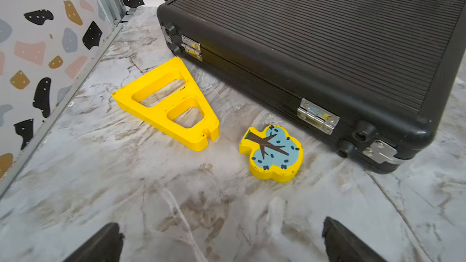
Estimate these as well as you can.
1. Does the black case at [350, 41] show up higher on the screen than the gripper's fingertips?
Yes.
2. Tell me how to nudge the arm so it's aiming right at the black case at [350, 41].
Move 12.1 centimeters to the right and 5.9 centimeters up.
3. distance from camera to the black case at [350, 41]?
19.3 centimeters or so.
